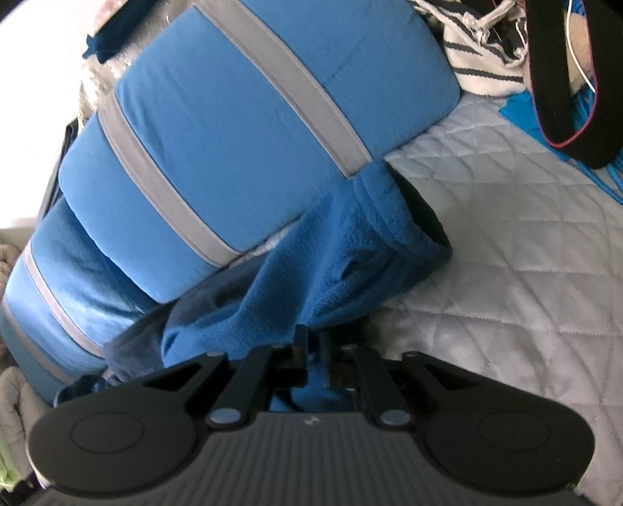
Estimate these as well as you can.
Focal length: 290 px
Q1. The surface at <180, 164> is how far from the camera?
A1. Around 314 mm.

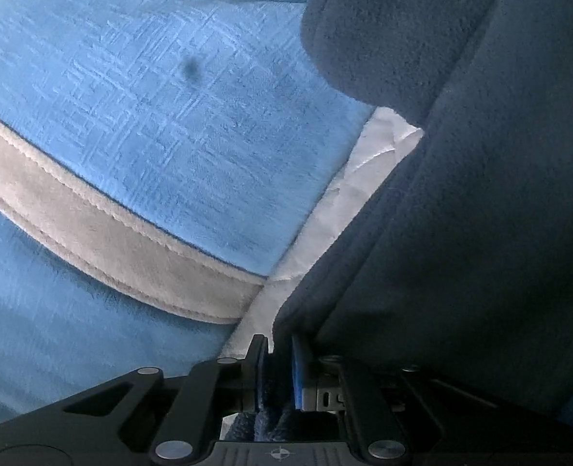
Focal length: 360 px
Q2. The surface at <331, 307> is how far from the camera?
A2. Around 123 mm.

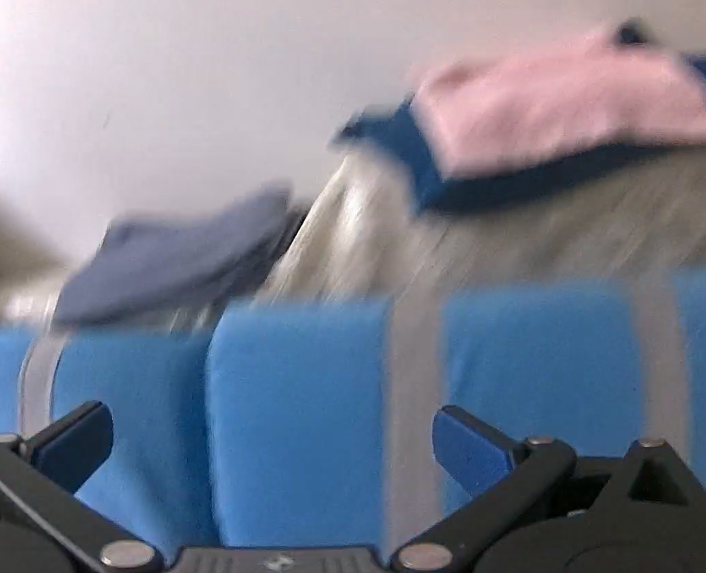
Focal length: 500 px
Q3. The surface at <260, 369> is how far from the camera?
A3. Around 392 mm.

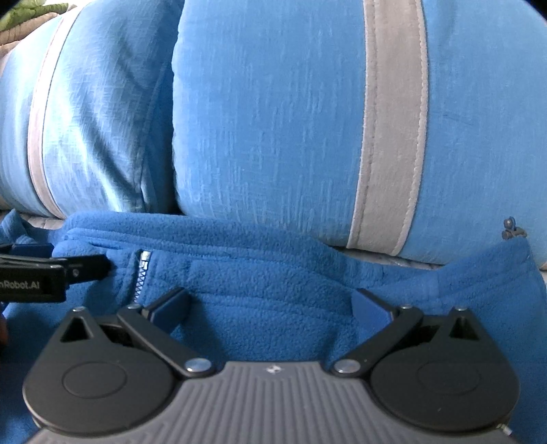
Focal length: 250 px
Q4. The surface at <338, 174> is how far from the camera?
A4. Around 169 mm.

